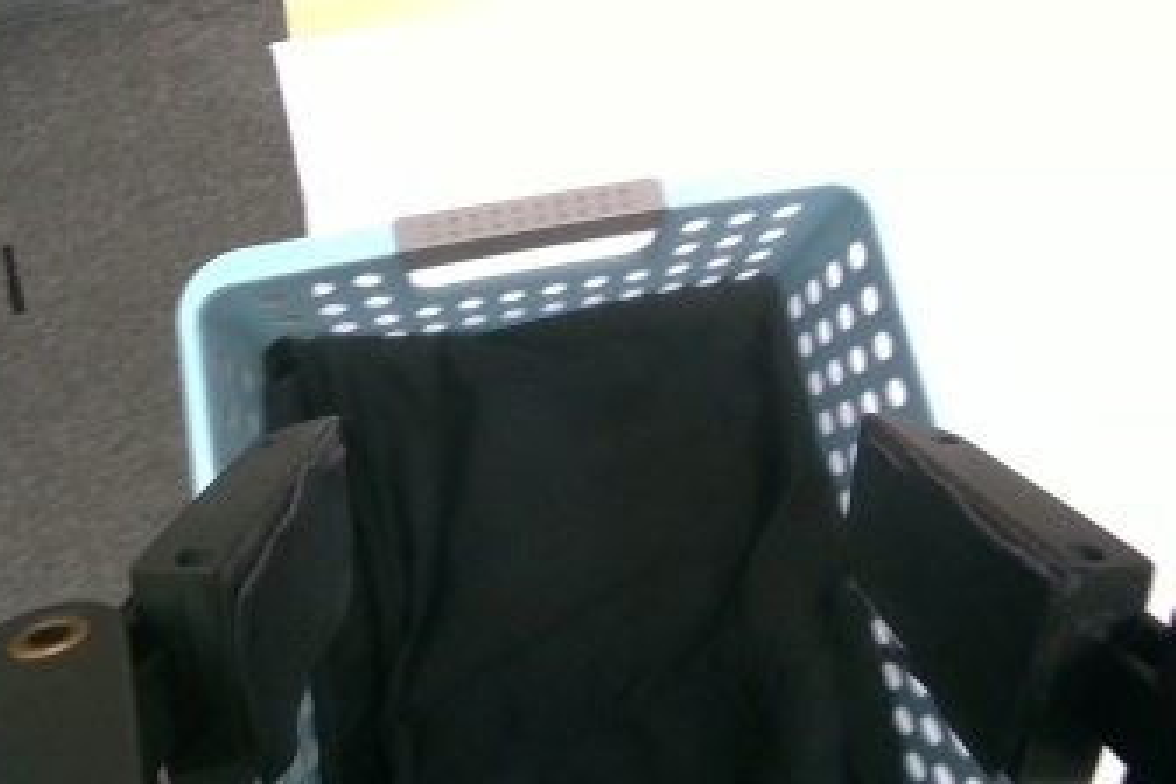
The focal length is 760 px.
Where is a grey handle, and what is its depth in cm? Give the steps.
Pixel: (537, 218)
Edge pixels: (396, 245), (662, 201)
Size in the image = √((662 − 396)² + (245 − 201)²) = 270 px
Actual size ≈ 7.9 cm
Depth = focal length × actual size ÷ size in the image = 760 × 7.9 ÷ 270 = 22.2 cm
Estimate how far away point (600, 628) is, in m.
0.261
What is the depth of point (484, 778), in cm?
24.9
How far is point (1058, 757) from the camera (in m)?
0.071
